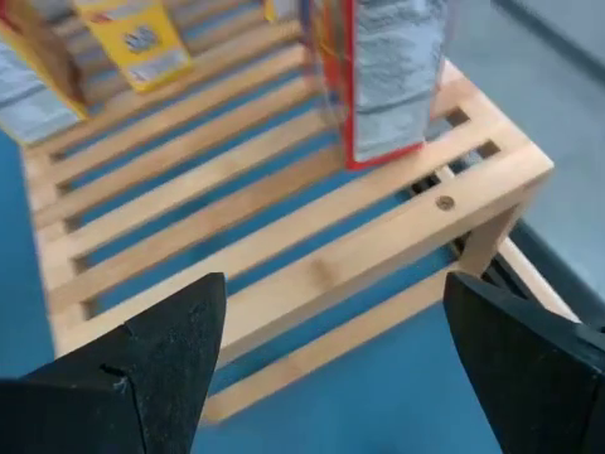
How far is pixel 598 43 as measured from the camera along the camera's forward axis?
1475 millimetres

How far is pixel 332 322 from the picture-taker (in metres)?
0.352

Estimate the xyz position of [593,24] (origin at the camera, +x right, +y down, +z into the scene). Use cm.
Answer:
(108.7, -75.6, 151.8)

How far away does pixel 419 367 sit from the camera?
32.5cm

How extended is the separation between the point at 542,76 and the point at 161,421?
1.729 metres

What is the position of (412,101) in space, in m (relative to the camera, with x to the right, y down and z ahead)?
(0.046, -0.053, 0.173)

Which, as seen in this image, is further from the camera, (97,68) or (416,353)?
(416,353)

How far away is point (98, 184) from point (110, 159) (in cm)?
2.1

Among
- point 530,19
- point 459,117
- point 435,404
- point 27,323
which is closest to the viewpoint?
point 459,117

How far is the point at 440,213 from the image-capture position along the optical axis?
0.197 meters

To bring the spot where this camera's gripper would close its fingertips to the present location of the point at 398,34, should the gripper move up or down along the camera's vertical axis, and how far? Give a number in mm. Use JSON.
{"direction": "up", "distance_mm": 85}

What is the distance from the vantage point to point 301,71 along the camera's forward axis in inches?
10.00

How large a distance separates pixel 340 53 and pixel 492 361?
12.1 centimetres

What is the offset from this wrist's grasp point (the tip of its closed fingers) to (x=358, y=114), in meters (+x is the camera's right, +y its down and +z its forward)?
(0.013, -0.066, 0.062)

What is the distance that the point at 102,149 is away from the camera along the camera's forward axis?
25.3 cm

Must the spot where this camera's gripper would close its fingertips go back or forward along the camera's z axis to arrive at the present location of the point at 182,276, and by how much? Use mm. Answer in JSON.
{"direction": "forward", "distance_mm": 95}

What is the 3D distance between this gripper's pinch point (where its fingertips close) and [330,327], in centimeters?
25.1

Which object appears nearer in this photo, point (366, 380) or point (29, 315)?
point (366, 380)

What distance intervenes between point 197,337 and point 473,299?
61 millimetres

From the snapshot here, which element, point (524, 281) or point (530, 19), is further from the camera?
point (530, 19)

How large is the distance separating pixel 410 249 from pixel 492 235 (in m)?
0.106

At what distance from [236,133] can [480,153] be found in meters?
0.137

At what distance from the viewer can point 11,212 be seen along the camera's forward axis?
47.1cm

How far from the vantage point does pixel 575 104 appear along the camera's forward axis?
1.374m

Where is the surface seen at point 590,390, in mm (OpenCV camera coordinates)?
(43, 25, 61)

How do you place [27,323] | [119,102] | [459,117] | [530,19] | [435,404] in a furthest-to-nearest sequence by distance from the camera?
[530,19]
[27,323]
[435,404]
[119,102]
[459,117]

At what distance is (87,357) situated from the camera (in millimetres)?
63
